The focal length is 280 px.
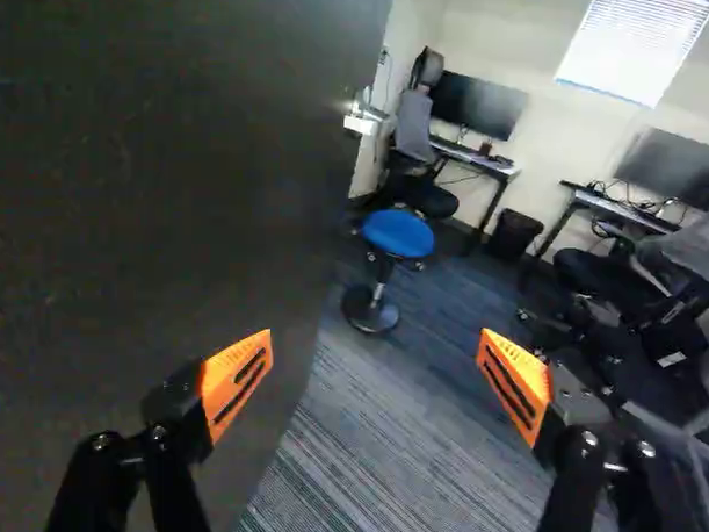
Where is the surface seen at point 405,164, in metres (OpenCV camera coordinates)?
(0.313, -0.619, 1.694)

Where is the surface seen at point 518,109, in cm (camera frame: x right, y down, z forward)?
(132.2, -126.1, 218.9)

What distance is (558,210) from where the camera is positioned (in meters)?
2.32

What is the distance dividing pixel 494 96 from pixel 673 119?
1.22 m

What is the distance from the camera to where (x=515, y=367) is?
0.13 meters

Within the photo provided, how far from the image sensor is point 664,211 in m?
1.85

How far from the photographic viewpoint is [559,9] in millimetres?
1941

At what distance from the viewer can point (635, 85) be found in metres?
1.82

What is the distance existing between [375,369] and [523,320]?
3.920ft

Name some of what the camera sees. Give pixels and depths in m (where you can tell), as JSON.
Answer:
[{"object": "dark door", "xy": [161, 171]}, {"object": "blue stool", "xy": [396, 235], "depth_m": 1.169}]

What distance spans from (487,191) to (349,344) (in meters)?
2.14

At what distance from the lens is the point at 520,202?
248.8 centimetres

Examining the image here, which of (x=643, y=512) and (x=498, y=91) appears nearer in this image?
(x=643, y=512)

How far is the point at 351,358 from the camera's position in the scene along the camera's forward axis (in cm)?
127.2

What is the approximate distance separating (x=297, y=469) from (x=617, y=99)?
117.32 inches

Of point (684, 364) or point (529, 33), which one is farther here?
point (529, 33)

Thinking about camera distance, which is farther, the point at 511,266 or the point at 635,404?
the point at 511,266

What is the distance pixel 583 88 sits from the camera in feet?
6.53
